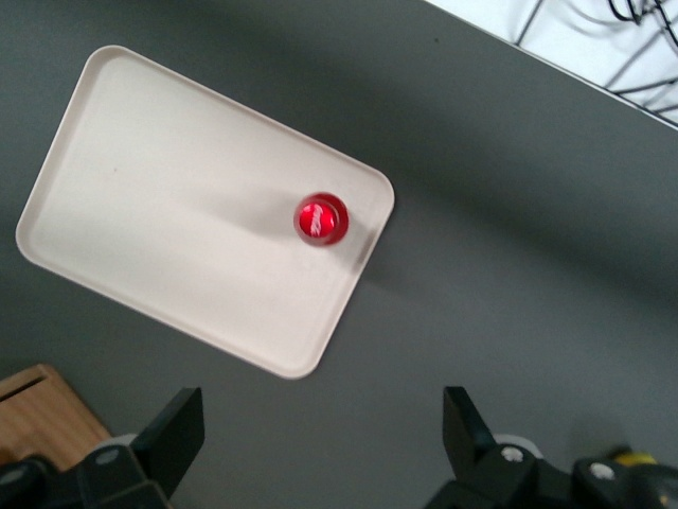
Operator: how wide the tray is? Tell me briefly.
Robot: Probably around 27.0 cm.
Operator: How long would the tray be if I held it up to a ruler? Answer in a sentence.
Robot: My estimate is 38.7 cm.
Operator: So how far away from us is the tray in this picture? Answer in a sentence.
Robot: The camera is 47.5 cm from the tray.
